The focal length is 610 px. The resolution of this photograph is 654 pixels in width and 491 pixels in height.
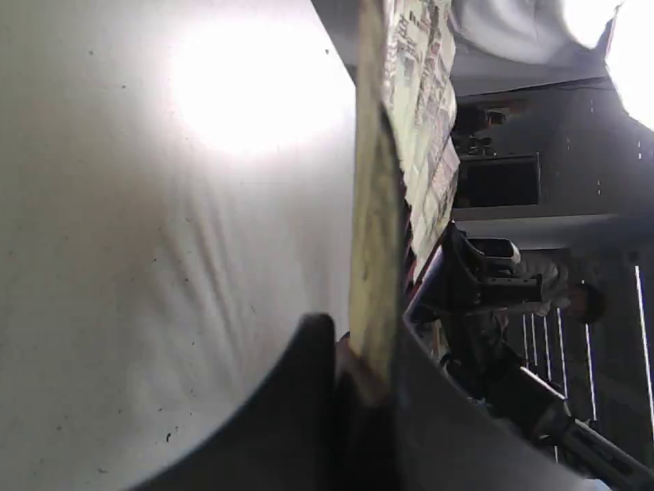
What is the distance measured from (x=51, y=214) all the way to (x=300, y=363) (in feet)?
0.52

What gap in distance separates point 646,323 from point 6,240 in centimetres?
599.8

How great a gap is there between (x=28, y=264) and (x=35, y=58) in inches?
2.89

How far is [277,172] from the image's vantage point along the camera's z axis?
0.49m

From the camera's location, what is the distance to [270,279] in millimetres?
462

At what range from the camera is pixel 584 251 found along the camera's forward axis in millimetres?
5845

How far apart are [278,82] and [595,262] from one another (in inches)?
231.29

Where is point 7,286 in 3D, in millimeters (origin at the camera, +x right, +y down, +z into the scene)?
(-102, 13, 200)

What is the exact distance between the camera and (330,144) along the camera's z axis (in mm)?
683

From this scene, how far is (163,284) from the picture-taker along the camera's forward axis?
29.9 cm

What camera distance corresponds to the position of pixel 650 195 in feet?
16.58

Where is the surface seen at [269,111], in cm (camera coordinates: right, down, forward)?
(-4.5, -10.4, 47.3)

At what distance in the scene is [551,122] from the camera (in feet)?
17.84

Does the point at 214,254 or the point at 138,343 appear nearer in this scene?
the point at 138,343

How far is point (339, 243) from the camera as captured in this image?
27.94 inches

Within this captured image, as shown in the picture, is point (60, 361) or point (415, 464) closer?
point (415, 464)

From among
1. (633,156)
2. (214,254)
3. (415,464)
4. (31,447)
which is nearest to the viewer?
(415,464)
